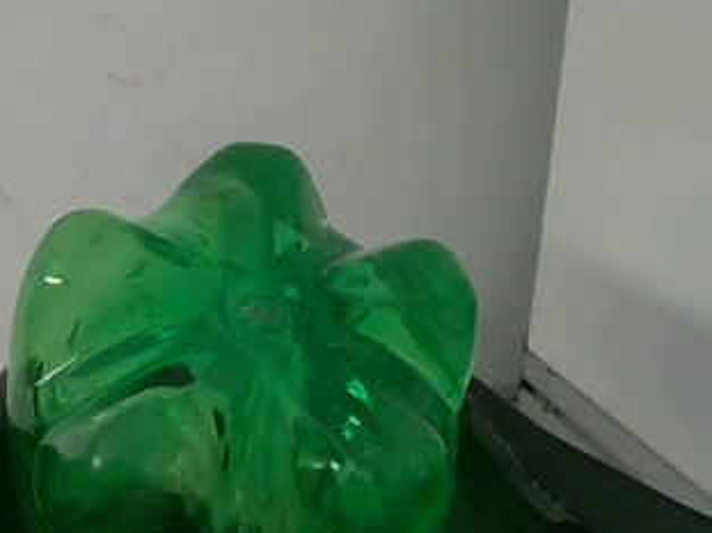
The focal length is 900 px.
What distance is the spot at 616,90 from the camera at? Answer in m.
Its depth is about 0.538 m.
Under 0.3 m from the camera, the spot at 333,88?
No.
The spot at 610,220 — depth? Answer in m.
About 0.552 m from the camera.
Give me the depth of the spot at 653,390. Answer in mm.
Its depth is about 522 mm.
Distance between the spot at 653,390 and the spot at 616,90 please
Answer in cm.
They're about 17.2 cm apart.
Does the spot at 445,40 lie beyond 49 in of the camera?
No.
